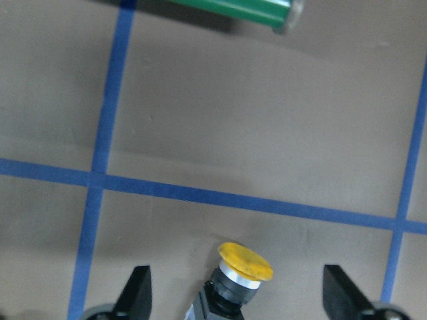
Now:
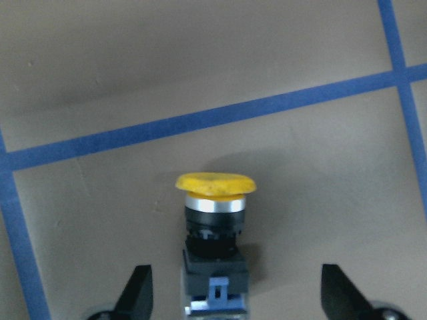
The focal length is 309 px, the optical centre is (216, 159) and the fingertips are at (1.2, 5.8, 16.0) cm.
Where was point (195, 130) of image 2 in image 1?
[242, 208]
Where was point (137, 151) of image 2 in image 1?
[196, 208]
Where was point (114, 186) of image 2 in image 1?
[169, 226]
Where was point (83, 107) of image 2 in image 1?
[172, 163]
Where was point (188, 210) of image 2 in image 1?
[220, 273]
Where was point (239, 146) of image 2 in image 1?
[267, 232]
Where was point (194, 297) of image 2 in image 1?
out of view
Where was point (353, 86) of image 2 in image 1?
[363, 219]
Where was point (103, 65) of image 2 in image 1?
[199, 138]
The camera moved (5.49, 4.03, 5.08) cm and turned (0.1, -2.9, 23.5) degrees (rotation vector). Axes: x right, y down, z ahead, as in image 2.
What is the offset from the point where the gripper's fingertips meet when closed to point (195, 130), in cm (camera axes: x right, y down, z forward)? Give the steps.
Same point in image 1: (242, 208)
Lens distortion: small
With the camera's turn undone = (242, 208) rotated by (-0.1, 2.9, -23.5) degrees = (275, 191)
Shift in x = 275 − 195 = 80 px
Pixels from centre = 275 − 216 = 59 px
Depth = (focal length × move right − pixels from centre × move ahead) ÷ shift = (309 × 5.49 − 59 × 5.08) ÷ 80 = (1696.41 − 299.72) ÷ 80 = 1396.69 ÷ 80 = 17.5 cm
Right of the camera = (x − centre x) × depth ÷ focal length = (195 − 216) × 17.5 ÷ 309 = -1.2 cm
Down from the camera = (y − centre y) × depth ÷ focal length = (130 − 159) × 17.5 ÷ 309 = -1.6 cm
Offset = (right, down, depth) − fingertips = (-1.2, -1.6, 17.5) − (1.2, 5.8, 16.0) = (-2.4, -7.4, 1.5) cm
Between the fingers? no
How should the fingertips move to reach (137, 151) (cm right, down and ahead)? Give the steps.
Same point in image 1: (196, 208)
Lens distortion: small
With the camera's turn undone = (196, 208) rotated by (-0.1, 2.9, -23.5) degrees = (233, 209)
Shift in x = 233 − 137 = 96 px
Pixels from centre = 233 − 216 = 17 px
Depth = (focal length × move right − pixels from centre × move ahead) ÷ shift = (309 × 5.49 − 17 × 5.08) ÷ 96 = (1696.41 − 86.36) ÷ 96 = 1610.05 ÷ 96 = 16.8 cm
Right of the camera = (x − centre x) × depth ÷ focal length = (137 − 216) × 16.8 ÷ 309 = -4.3 cm
Down from the camera = (y − centre y) × depth ÷ focal length = (151 − 159) × 16.8 ÷ 309 = -0.4 cm
Offset = (right, down, depth) − fingertips = (-4.3, -0.4, 16.8) − (1.2, 5.8, 16.0) = (-5.5, -6.2, 0.8) cm
Between the fingers? no
